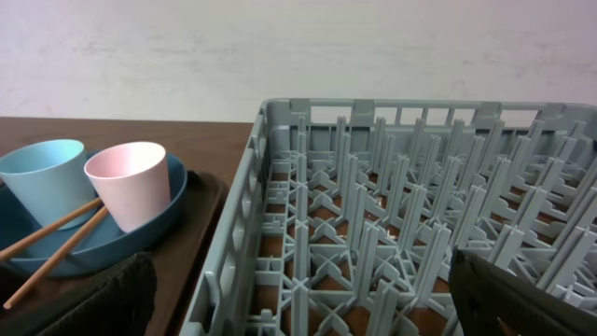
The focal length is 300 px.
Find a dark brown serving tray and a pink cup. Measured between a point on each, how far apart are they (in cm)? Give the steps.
Dark brown serving tray: pixel (179, 251), depth ≈ 31.3 cm
Pink cup: pixel (121, 162), depth ≈ 32.9 cm
Offset across the image ≈ 11.6 cm
Depth offset = 32.9 - 31.3 = 1.6 cm
Straight-line distance = √(offset across the image² + depth offset²) = √(11.6² + 1.6²) = 11.7 cm
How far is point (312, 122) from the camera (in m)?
0.443
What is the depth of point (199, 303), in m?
0.166
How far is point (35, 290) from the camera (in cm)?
27.3
